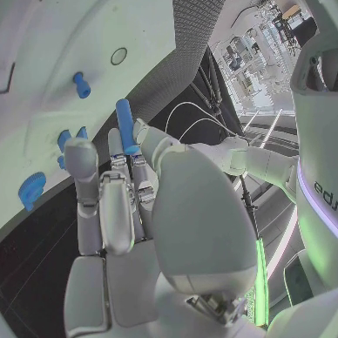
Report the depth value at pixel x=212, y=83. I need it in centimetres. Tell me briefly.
The distance from the camera to pixel x=212, y=83 is 56.1 cm.
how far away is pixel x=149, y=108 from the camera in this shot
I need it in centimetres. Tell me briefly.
From the lens, pixel x=149, y=108 is about 41.7 cm away.
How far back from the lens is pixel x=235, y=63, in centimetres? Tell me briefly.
The camera sees pixel x=235, y=63 at a depth of 242.7 cm.
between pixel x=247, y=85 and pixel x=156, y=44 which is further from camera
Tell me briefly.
Of the two, pixel x=247, y=85 and pixel x=156, y=44, the farther is pixel x=247, y=85.
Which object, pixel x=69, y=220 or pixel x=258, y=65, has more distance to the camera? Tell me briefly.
Of pixel x=69, y=220 and pixel x=258, y=65, the more remote from the camera is pixel x=258, y=65.
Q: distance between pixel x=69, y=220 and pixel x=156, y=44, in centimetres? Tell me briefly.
The direct distance between pixel x=69, y=220 and pixel x=156, y=44 works out to 96.9 cm.
